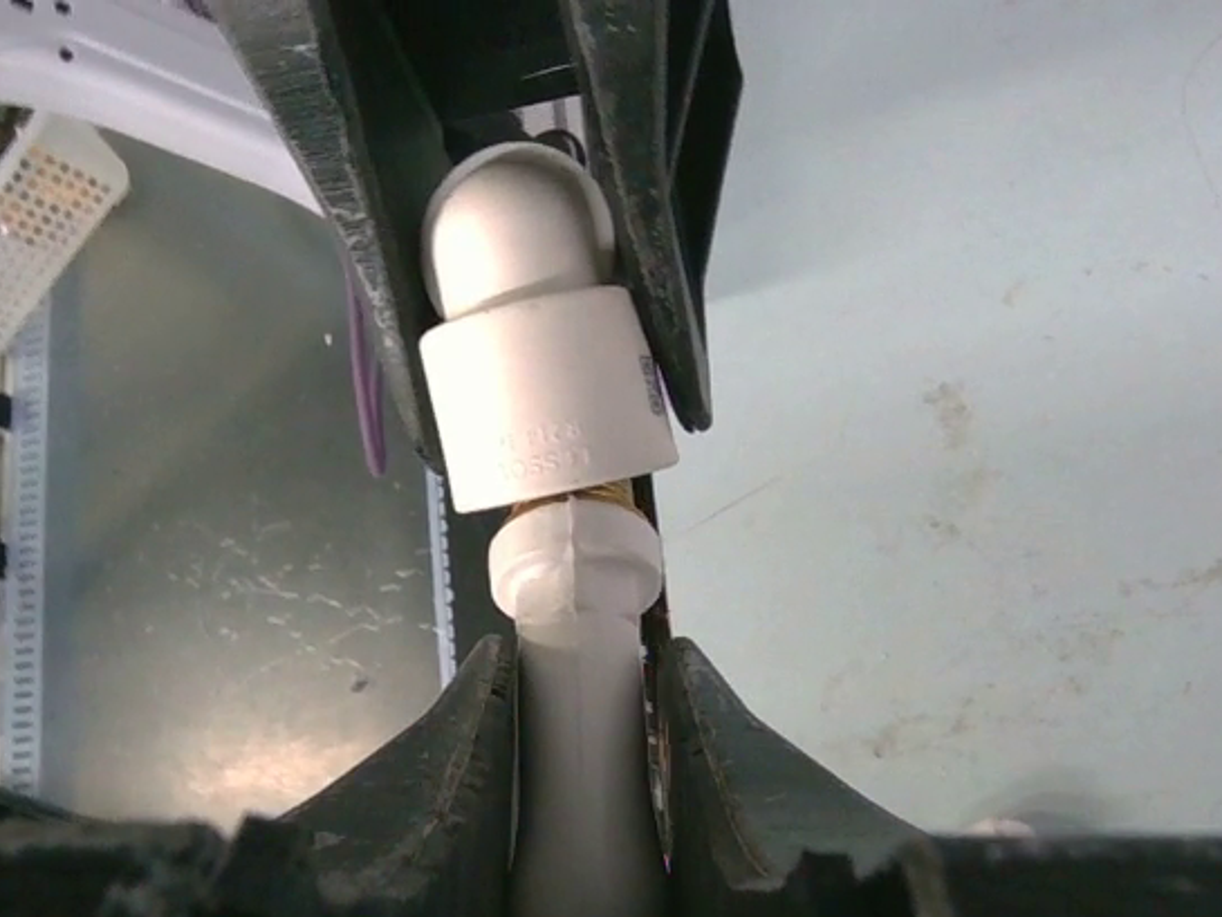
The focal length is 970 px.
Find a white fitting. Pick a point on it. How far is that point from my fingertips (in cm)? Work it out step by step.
Where the fingertips would meet: pixel (590, 655), depth ≈ 14.9 cm
White fitting: pixel (537, 359), depth ≈ 14.0 cm
Ahead = object depth - fingertip depth = 14.0 - 14.9 = -0.9 cm
Right of the fingertips ≈ -0.8 cm
Down from the fingertips ≈ -4.4 cm
Distance = sqrt(ahead^2 + right^2 + down^2) = sqrt((-0.9)^2 + (-0.8)^2 + (-4.4)^2) = 4.6 cm
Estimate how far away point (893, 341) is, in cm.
51.9
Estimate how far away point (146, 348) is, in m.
0.723
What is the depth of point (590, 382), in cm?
14.0
